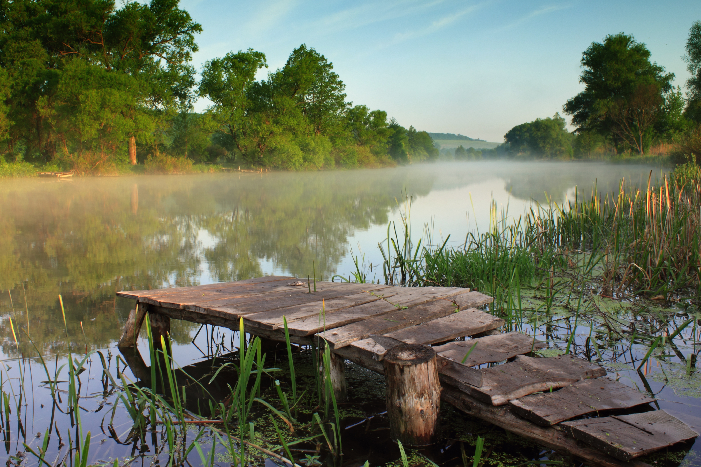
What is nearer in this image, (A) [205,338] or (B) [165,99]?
(A) [205,338]

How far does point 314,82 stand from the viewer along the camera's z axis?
42635mm

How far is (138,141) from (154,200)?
17001 mm

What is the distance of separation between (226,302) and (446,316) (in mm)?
1493

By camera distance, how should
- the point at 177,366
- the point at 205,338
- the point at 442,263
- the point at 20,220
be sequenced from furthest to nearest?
the point at 20,220 → the point at 442,263 → the point at 205,338 → the point at 177,366

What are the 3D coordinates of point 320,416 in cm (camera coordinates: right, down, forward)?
(-16, 97, 260)

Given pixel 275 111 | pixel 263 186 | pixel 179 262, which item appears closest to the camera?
pixel 179 262

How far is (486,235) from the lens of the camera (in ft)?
17.2

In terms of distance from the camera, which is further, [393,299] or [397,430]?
[393,299]

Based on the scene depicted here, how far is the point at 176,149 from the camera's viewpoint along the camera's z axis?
3620cm

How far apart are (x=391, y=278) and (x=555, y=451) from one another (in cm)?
320

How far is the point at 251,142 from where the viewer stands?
120 feet

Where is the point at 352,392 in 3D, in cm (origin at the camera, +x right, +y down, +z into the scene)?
(1, 94, 291)

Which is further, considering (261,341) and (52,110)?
(52,110)

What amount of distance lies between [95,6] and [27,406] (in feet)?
112

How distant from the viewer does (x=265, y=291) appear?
3781mm

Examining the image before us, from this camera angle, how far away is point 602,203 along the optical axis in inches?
303

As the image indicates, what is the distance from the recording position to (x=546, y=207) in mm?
12443

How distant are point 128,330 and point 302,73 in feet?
128

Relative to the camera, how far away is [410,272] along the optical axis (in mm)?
5064

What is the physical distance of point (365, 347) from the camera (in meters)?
2.43

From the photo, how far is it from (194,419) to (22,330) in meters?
2.44

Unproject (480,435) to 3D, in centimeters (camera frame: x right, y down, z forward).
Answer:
(62, 97, 240)
